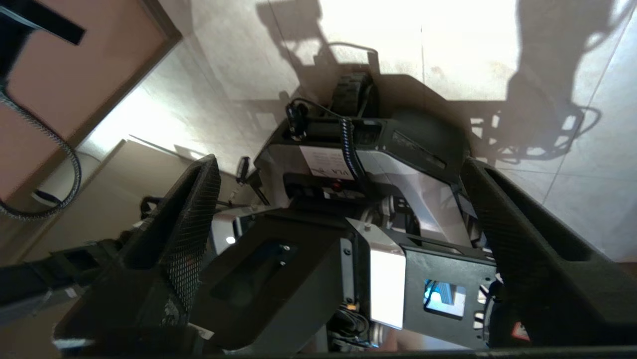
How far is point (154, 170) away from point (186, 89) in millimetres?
486

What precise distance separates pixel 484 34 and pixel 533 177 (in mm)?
415

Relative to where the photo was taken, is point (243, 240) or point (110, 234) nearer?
point (243, 240)

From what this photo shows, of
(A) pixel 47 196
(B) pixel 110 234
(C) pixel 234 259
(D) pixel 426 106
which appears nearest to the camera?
(C) pixel 234 259

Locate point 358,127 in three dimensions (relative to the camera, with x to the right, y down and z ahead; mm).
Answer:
(72, -97, 597)

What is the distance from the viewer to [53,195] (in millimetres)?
1756

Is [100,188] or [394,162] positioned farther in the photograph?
[100,188]

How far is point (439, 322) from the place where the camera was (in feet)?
1.556

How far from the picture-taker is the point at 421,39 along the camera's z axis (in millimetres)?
626

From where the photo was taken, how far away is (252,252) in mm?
478

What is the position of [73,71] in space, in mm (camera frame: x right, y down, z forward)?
(-495, -218, 646)

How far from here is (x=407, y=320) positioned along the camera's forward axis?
1.632ft

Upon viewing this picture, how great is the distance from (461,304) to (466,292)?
0.110ft

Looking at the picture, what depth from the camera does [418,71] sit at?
0.681 m

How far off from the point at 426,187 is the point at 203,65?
0.693m

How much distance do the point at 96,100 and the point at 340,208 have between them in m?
0.569

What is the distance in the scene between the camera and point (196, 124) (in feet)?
3.808

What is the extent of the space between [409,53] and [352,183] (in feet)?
0.951

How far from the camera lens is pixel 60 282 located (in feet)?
1.619

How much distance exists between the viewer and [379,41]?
65.8 centimetres

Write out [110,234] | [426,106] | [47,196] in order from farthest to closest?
[47,196]
[110,234]
[426,106]

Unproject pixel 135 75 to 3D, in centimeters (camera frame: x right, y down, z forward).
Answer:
(-43.2, -24.6, 75.4)

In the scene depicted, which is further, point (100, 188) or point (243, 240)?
point (100, 188)
